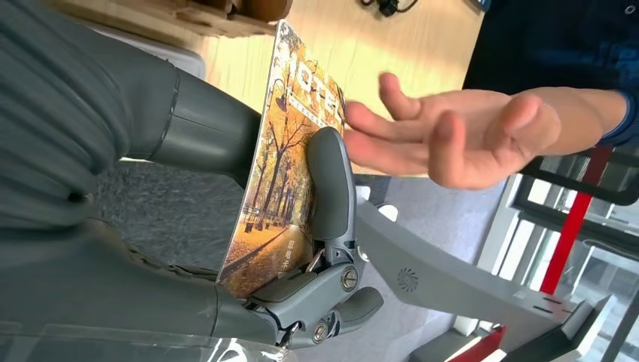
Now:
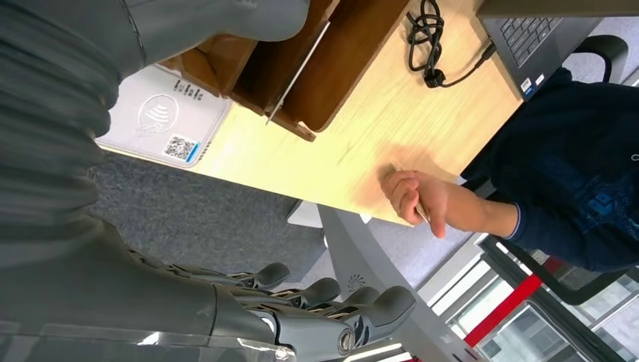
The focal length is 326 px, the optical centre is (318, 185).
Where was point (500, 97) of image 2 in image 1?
[460, 15]
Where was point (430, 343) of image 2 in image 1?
[507, 304]
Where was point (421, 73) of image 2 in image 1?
[375, 6]
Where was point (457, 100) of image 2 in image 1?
[421, 29]
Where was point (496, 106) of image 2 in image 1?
[461, 25]
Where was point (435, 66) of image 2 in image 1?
out of view
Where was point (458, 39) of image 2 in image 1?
out of view
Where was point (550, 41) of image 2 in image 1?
out of view
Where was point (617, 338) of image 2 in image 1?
out of view
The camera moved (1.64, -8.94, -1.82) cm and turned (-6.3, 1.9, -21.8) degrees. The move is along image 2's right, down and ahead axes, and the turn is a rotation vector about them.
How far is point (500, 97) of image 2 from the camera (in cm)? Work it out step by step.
Match in image 1: (460, 15)
Lens distortion: small
Corrected for the turn = (460, 15) rotated by (6.3, -1.9, 21.8) degrees = (516, 38)
Disparity in y = 38 - 97 = -59 px
Pixels from centre = 38 - 185 = -147 px
Depth = (focal length · move down - pixels from centre · move ahead) / disparity = (326 · (-8.94) - (-147) · (-1.82)) / (-59) = (-2914.44 - 267.54) / (-59) = -3181.98 / (-59) = 53.9 cm
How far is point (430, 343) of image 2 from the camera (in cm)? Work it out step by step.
Match in image 1: (507, 304)
Lens distortion: small
Corrected for the turn = (507, 304) rotated by (6.3, -1.9, 21.8) degrees = (438, 319)
Disparity in y = 319 - 343 = -24 px
Pixels from centre = 319 - 185 = 134 px
Depth = (focal length · move down - pixels from centre · move ahead) / disparity = (326 · (-8.94) - 134 · (-1.82)) / (-24) = (-2914.44 - (-243.88)) / (-24) = -2670.56 / (-24) = 111.3 cm
